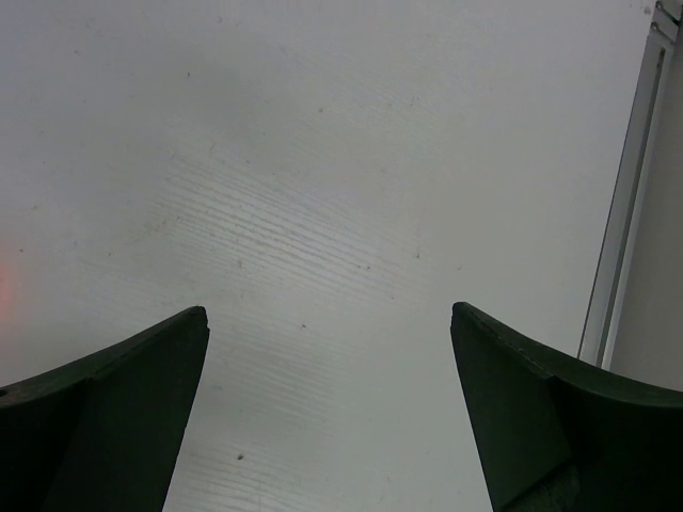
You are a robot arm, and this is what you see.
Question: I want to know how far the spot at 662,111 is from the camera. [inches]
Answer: 18.2 inches

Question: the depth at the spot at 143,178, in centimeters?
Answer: 24.5 centimeters

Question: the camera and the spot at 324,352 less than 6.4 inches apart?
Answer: No

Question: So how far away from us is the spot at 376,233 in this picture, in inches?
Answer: 11.8 inches

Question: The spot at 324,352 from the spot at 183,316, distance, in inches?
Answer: 6.2 inches

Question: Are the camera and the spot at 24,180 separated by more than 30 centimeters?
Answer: No

